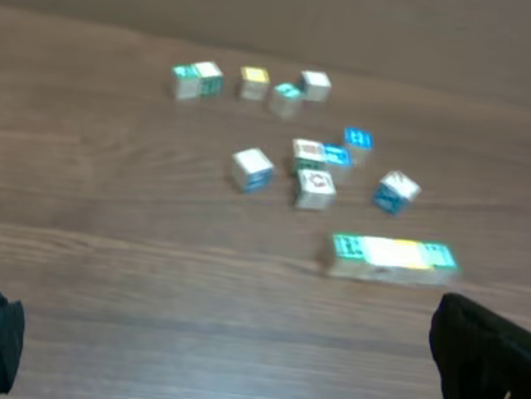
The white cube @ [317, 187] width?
38 mm
